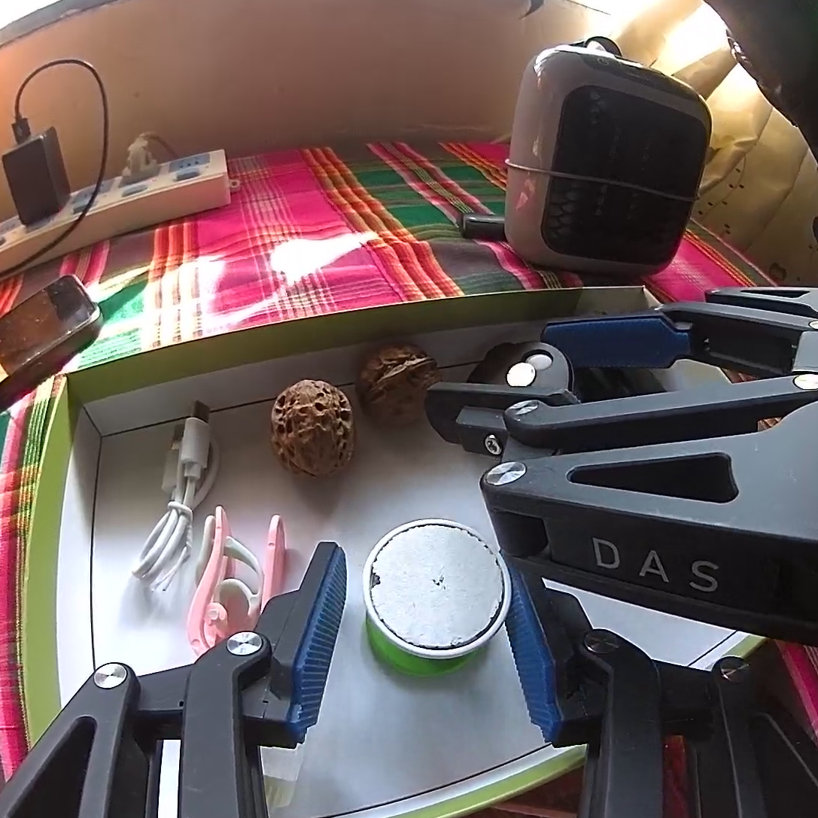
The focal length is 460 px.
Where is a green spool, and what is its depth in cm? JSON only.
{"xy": [436, 598], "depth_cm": 9.7}
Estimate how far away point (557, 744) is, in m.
0.06
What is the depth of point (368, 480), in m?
0.15
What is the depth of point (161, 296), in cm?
20.5
